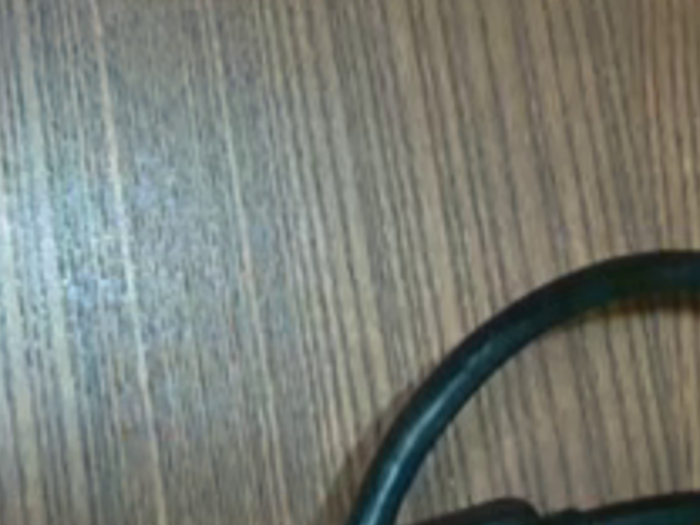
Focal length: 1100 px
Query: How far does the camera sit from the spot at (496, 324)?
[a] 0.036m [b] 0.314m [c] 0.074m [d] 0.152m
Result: [d]
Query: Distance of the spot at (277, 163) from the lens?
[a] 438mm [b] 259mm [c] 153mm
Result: [c]
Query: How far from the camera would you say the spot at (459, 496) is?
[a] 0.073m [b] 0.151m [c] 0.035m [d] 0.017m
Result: [b]
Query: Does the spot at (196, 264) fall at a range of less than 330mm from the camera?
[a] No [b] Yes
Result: [b]
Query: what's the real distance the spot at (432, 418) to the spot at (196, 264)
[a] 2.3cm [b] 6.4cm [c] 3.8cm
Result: [c]
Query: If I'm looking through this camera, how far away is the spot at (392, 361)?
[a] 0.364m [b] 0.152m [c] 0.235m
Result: [b]
